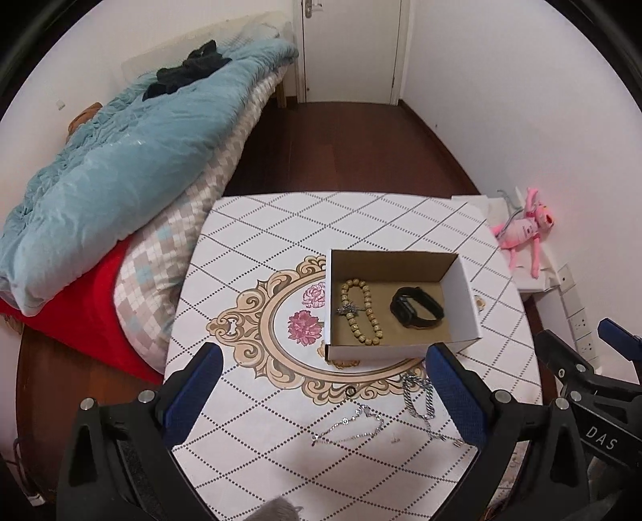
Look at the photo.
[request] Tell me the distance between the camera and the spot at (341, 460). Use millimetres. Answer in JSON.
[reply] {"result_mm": 224}
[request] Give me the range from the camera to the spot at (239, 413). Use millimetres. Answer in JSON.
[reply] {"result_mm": 253}
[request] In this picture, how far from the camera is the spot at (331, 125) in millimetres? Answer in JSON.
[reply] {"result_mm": 1559}
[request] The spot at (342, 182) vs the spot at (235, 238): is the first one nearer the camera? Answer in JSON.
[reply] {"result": false}
